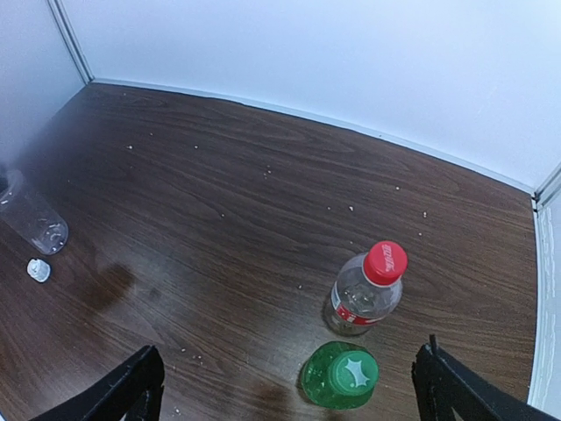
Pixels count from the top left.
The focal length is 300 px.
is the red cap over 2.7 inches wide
no
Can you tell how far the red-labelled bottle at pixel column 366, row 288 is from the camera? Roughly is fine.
9 inches
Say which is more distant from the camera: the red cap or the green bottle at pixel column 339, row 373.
the red cap
